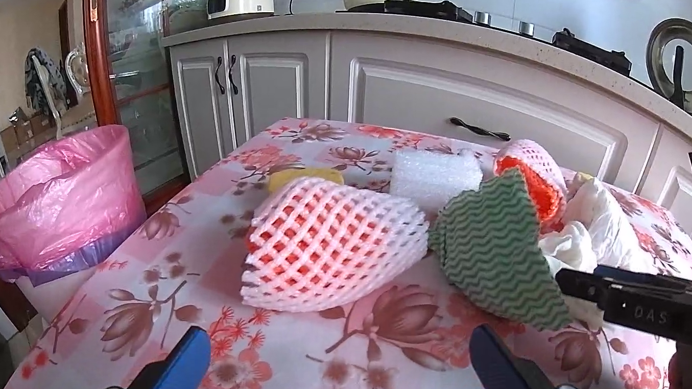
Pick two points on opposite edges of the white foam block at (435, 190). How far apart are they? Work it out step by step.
Actual span: about 5.6 cm
Edges: (435, 212), (436, 152)
Span in the image = sqrt((436 - 435)^2 + (212 - 152)^2) = 60 px
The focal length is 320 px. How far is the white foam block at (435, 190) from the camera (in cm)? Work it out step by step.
Distance from the camera = focal length * actual span / span in the image = 320 * 5.6 / 60 = 29.9 cm
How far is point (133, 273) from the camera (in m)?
0.220
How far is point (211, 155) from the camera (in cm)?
111.6
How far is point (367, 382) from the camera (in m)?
0.163
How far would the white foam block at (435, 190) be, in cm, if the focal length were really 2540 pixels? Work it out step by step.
Distance from the camera = focal length * actual span / span in the image = 2540 * 5.6 / 60 = 237.1 cm
